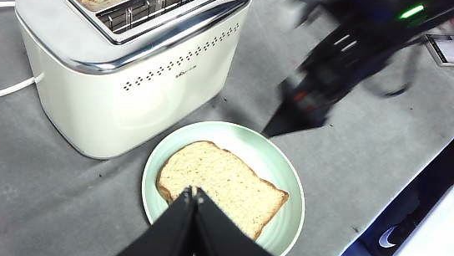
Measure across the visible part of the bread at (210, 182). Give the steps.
Actual size ≈ 14.6 cm
Opposite edges: (168, 160), (273, 215)
Size in the image = √((273 - 168)² + (215 - 160)²) = 119 px
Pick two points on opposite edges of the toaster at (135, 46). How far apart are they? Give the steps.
Actual size ≈ 25.6 cm
Opposite edges: (35, 78), (246, 12)
Size in the image = √((246 - 35)² + (78 - 12)²) = 221 px
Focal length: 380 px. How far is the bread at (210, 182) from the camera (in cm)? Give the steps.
Depth = focal length · actual size / size in the image = 380 · 14.6 / 119 = 46.6 cm
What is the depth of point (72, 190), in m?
0.461
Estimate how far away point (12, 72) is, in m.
0.555
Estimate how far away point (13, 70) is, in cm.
55.7
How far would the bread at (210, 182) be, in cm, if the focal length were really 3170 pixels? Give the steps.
Depth = focal length · actual size / size in the image = 3170 · 14.6 / 119 = 388.9 cm
